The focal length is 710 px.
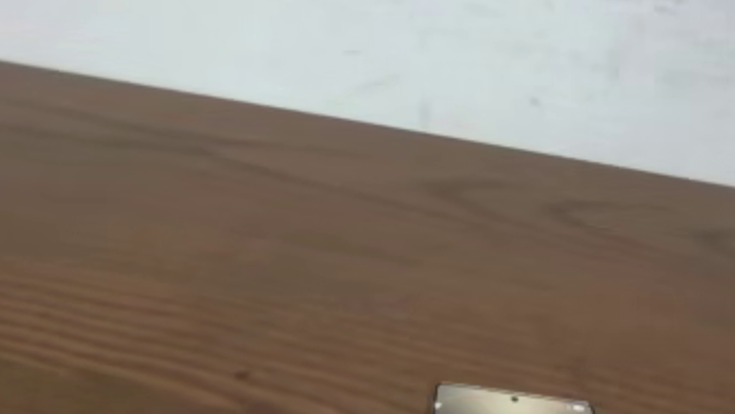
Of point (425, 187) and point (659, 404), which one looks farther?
point (425, 187)

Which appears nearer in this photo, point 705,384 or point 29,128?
point 705,384

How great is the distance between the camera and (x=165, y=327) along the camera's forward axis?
0.362m

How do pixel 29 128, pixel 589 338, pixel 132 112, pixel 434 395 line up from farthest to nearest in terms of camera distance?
1. pixel 132 112
2. pixel 29 128
3. pixel 589 338
4. pixel 434 395

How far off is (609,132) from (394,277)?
0.868 feet

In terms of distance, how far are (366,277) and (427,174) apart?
0.490 feet

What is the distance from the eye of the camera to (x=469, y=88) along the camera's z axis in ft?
1.917

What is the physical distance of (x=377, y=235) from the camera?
1.505 ft

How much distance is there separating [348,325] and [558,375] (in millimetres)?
113

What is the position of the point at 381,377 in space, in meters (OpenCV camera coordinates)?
(0.007, 0.084, 0.342)

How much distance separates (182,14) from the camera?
1.968ft

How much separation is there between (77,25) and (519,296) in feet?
1.447

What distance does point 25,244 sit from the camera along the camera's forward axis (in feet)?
1.362

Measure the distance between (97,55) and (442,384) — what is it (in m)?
0.454

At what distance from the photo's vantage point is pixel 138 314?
1.210ft

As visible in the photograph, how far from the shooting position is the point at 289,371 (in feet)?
1.120

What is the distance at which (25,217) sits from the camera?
1.438 ft

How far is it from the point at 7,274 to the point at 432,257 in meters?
0.237

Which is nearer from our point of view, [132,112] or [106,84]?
[132,112]

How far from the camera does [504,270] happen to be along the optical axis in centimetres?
43.5

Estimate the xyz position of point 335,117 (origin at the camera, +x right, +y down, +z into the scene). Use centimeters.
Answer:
(-2.5, -7.5, 61.6)

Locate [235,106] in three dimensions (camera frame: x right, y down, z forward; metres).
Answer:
(-0.110, -0.084, 0.620)

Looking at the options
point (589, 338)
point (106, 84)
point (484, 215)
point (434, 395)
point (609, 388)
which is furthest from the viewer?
point (106, 84)
